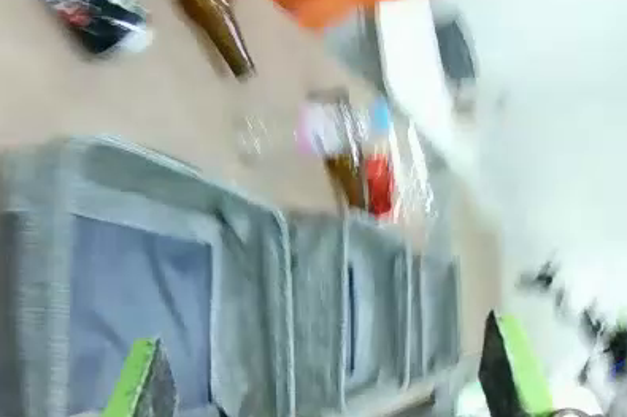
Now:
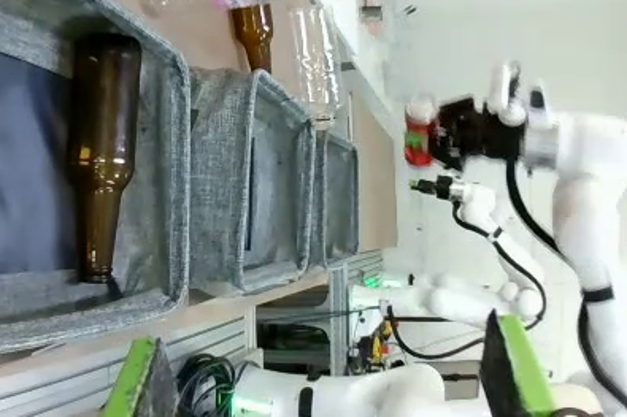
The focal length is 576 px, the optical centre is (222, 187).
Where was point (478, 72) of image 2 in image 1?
[572, 155]
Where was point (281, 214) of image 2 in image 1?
[382, 337]
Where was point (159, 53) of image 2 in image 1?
[258, 214]
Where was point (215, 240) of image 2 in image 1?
[317, 374]
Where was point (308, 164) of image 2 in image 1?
[405, 288]
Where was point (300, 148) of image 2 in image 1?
[397, 273]
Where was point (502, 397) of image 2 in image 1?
on the gripper
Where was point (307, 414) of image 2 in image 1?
out of view
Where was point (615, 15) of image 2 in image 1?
out of view
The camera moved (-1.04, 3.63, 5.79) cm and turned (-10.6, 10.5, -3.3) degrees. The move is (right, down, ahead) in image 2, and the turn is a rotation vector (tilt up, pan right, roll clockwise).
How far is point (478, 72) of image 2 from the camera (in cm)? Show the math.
In image 1: (572, 155)
Lens distortion: too large to triangulate
Depth ≈ 345.3 cm
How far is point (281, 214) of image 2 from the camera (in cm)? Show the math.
In image 1: (382, 337)
Lens distortion: too large to triangulate
Depth ≈ 81.2 cm
